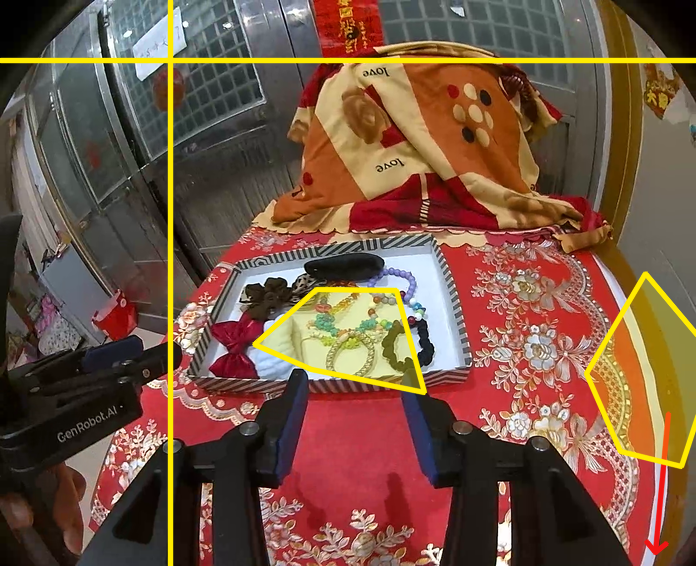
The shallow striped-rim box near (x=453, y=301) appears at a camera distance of 30.0 cm.
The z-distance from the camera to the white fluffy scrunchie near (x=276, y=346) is 28.6 cm.
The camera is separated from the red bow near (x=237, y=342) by 32.3 cm.
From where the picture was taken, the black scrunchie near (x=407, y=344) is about 30.0 cm away.
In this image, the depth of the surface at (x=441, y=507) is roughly 17.7 cm.
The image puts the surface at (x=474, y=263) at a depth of 37.5 cm.
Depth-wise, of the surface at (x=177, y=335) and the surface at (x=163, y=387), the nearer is the surface at (x=163, y=387).
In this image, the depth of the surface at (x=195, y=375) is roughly 29.6 cm.
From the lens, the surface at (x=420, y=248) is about 39.6 cm away.
